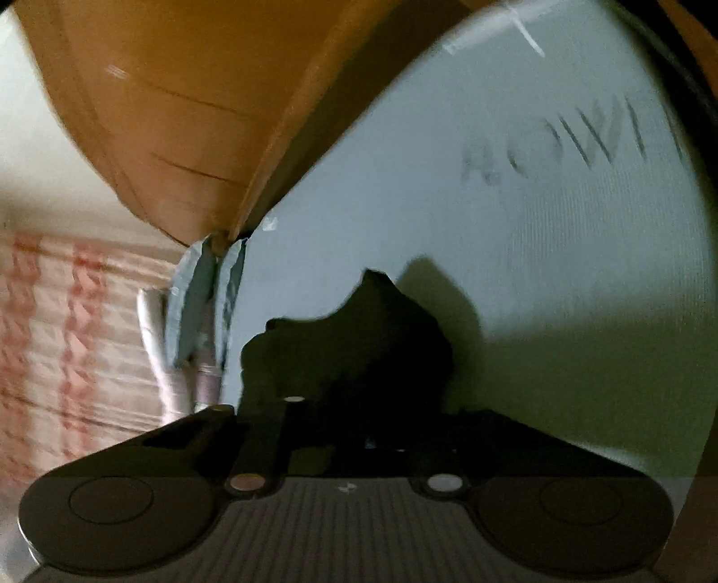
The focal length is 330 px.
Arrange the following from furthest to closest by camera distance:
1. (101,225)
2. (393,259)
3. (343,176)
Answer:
(101,225)
(343,176)
(393,259)

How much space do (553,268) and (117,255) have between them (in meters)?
2.645

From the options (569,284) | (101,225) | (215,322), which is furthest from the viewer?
(101,225)

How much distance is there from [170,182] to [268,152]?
393mm

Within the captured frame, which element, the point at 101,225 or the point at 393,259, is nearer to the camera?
the point at 393,259

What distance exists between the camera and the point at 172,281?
1001mm

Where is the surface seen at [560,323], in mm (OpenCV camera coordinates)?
(63, 5, 87)

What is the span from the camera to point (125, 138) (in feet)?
1.478

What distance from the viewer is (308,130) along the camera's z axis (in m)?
0.308

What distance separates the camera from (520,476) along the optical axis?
59 mm

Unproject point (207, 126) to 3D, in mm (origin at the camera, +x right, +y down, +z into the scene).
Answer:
(-186, -236, 359)

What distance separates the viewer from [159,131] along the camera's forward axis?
395 mm

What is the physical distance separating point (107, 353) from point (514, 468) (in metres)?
2.689

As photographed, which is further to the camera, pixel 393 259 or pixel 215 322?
pixel 215 322

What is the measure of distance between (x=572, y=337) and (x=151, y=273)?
2565 mm

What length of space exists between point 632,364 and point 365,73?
0.783 feet

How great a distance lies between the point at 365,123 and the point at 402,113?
0.236ft

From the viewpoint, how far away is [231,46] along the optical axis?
20.0 centimetres

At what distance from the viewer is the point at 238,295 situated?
3.195 feet

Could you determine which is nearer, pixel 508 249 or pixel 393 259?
pixel 508 249

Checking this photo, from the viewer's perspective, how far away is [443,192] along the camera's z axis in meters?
0.150

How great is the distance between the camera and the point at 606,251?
0.241 ft

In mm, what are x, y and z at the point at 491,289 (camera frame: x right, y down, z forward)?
(51, -7, 115)
